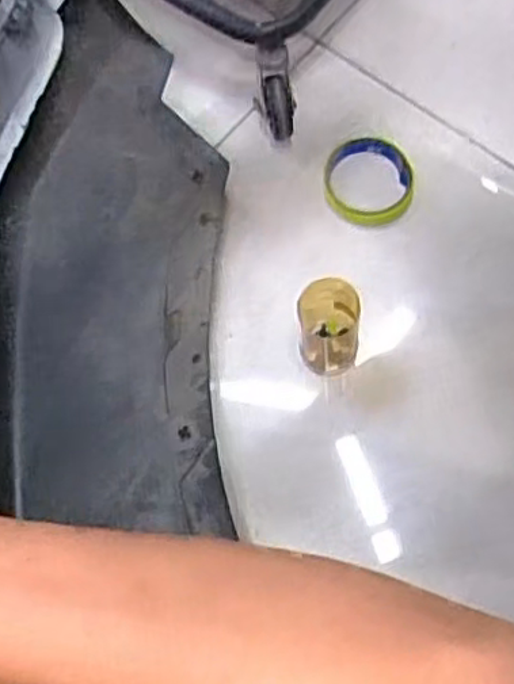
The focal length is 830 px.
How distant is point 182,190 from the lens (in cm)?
75.1

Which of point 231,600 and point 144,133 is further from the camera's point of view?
point 144,133

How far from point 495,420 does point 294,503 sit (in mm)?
189

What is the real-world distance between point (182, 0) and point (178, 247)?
0.235m

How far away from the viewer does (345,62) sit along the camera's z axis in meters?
0.849

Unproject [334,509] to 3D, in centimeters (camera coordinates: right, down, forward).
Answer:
(6.5, 14.1, 69.0)

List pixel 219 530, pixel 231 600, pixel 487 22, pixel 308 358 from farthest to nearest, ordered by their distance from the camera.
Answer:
pixel 487 22 → pixel 308 358 → pixel 219 530 → pixel 231 600

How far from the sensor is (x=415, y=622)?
296mm

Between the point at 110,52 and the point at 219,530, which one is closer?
the point at 219,530

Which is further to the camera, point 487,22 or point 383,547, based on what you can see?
point 487,22

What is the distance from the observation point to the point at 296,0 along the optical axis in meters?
0.736

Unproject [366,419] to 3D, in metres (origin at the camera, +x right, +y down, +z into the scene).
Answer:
(0.096, 0.067, 0.716)

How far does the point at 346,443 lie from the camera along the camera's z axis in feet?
2.330

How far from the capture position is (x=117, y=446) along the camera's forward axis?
2.297 ft

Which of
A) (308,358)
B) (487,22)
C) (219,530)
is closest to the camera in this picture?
(219,530)

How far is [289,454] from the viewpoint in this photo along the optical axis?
0.711 metres

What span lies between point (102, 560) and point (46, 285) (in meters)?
0.468

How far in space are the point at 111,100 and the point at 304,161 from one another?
0.189 metres

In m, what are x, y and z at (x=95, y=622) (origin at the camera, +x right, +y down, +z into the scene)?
(-0.057, 0.099, 0.292)

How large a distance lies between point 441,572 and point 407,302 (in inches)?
9.39

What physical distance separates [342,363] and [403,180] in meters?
0.188

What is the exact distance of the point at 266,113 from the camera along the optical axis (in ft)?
2.618

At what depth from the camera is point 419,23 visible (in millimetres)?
842
